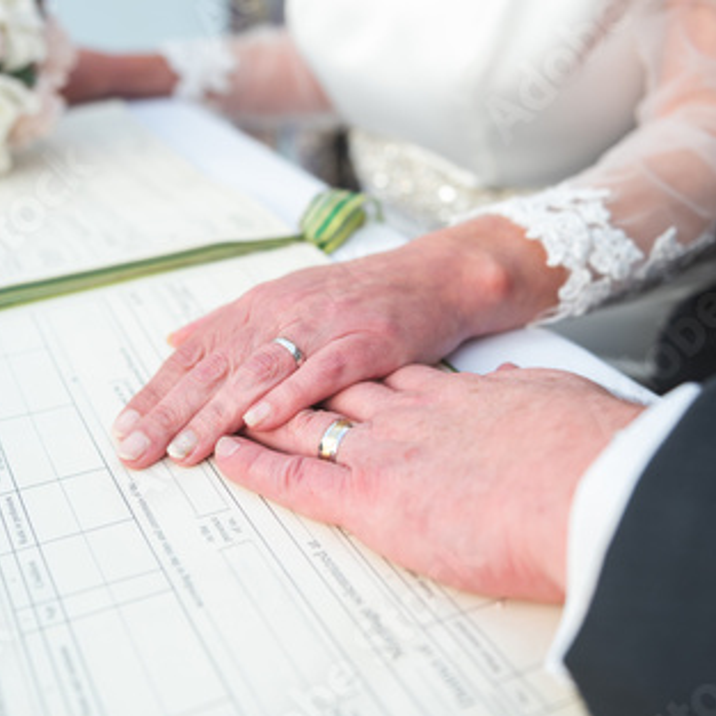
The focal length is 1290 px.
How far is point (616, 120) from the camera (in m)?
0.75
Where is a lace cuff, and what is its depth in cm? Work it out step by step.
Location: (591, 248)
Opposite edges: (479, 209), (659, 277)
Size in the image = √((659 − 479)² + (277 − 209)²) = 192 px
Physical size ≈ 8.8 cm
Distance = focal length × physical size ÷ size in the image = 1290 × 8.8 ÷ 192 = 59.1 cm
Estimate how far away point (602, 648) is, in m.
0.38
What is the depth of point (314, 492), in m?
0.45
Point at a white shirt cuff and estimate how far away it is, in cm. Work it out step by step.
Location: (609, 508)
Opposite edges: (547, 666), (682, 385)
Size in the image = √((682 − 547)² + (666 − 385)²) = 312 px
Physical size ≈ 9.5 cm
Distance = focal length × physical size ÷ size in the image = 1290 × 9.5 ÷ 312 = 39.3 cm
